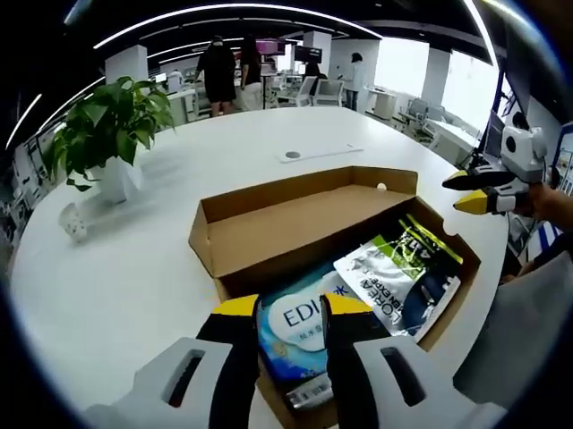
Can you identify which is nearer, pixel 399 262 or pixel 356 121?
pixel 399 262

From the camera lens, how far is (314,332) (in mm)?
167

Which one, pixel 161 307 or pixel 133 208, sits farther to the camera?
pixel 133 208

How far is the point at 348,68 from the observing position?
2743mm

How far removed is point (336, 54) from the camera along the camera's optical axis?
4.477m

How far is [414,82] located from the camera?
3.270 m

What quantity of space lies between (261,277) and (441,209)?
1.503 ft

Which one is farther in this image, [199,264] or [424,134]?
[424,134]

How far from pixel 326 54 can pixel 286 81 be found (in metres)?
2.171

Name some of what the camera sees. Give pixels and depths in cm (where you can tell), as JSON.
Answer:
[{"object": "small white cup", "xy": [73, 222]}, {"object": "white-and-green packet", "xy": [394, 268], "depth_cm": 18.5}, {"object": "socket strip", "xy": [318, 154], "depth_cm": 51.7}, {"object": "blue soft packet", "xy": [295, 331], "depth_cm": 16.8}, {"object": "potted plant", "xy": [112, 125]}, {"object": "brown cardboard shoe box", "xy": [430, 335], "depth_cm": 12.1}]

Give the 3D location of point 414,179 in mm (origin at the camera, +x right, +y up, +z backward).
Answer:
(193, 54, -251)

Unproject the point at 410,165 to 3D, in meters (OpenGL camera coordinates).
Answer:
(0.387, 0.156, -0.523)

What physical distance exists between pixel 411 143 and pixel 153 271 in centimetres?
98.9

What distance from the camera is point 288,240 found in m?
0.190

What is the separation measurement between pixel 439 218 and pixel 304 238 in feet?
0.666

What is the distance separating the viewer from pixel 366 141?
2.065 ft

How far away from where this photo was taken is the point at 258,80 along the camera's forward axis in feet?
7.017

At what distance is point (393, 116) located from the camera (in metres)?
3.971
